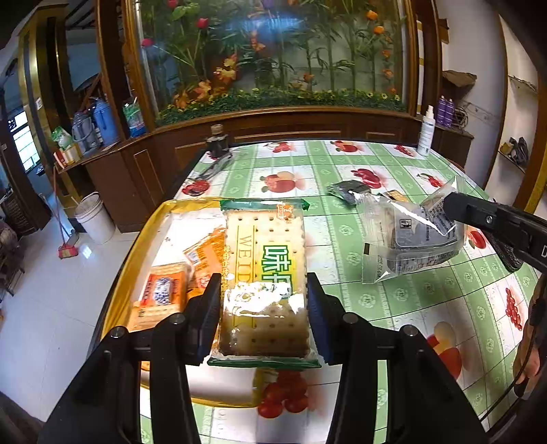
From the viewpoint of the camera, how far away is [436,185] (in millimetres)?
392

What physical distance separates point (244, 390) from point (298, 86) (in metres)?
1.382

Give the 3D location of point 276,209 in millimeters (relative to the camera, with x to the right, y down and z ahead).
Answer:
(8, -9, 128)

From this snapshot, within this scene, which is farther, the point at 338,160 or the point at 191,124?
the point at 191,124

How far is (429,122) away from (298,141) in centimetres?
44.4

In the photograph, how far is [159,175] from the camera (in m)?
1.366

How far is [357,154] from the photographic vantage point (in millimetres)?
525

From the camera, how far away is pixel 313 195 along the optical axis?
39.8 centimetres

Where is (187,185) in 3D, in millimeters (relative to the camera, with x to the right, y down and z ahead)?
(-174, -90, 463)

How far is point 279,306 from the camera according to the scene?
0.101 metres

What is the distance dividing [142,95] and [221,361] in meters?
1.473

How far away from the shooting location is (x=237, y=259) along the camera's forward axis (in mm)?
113

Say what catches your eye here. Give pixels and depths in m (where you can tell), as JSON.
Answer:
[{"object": "clear wrapped snack", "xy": [410, 239]}, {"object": "cracker pack", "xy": [265, 273], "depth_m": 0.109}, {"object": "yellow tray", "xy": [137, 246], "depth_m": 0.268}, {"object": "fruit-print tablecloth", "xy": [393, 307], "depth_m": 0.210}]

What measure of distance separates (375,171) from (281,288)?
1.518 ft

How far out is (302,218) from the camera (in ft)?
0.413

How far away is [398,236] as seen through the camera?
0.416ft

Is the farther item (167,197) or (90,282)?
(90,282)

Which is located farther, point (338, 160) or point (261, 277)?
point (338, 160)
